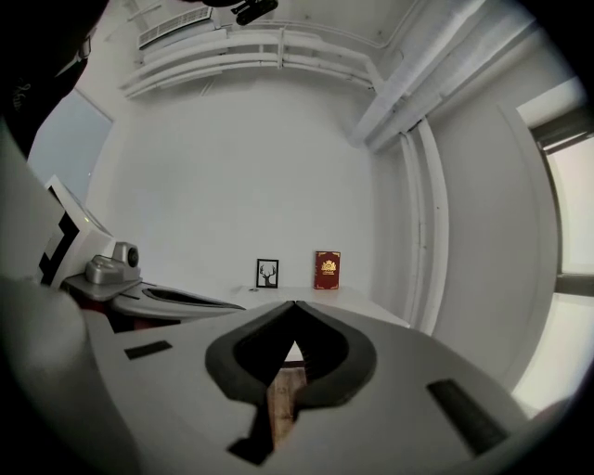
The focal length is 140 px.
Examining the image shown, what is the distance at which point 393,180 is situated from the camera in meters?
1.12

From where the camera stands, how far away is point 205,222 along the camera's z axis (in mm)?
911

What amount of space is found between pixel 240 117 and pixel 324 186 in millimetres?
986

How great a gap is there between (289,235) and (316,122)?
1.04 m

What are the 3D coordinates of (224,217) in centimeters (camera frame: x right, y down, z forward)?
(-52.5, -12.2, 93.1)

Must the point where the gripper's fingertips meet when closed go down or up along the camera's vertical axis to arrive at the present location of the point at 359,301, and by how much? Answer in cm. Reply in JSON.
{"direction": "down", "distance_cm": 32.7}

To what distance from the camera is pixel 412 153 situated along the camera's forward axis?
0.75 metres

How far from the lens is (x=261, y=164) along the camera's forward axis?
3.229 ft

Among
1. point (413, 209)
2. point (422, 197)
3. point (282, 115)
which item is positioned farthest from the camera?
point (282, 115)

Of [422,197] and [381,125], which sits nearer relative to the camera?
[422,197]

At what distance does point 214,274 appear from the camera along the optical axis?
0.90 meters

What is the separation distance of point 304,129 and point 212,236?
114.9 cm

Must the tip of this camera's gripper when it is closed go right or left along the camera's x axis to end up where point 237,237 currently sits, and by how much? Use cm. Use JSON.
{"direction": "left", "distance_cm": 41.6}

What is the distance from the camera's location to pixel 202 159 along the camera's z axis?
36.52 inches

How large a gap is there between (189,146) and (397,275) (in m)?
2.14

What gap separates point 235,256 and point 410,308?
125.8 centimetres

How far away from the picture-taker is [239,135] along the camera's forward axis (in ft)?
3.19

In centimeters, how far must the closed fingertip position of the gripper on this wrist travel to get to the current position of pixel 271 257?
87.6

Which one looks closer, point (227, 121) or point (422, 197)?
point (422, 197)

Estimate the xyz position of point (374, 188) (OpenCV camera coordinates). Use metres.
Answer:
(0.660, -0.395, 1.088)

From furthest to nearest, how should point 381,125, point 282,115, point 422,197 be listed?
1. point 282,115
2. point 381,125
3. point 422,197

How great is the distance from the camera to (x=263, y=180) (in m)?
0.98

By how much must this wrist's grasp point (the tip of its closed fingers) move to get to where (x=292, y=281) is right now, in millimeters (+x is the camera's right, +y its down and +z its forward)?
(-28, 280, 858)

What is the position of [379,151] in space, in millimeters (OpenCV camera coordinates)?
(773, -789, 1108)

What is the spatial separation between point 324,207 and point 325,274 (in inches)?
19.18

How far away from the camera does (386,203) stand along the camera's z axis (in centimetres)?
109.1
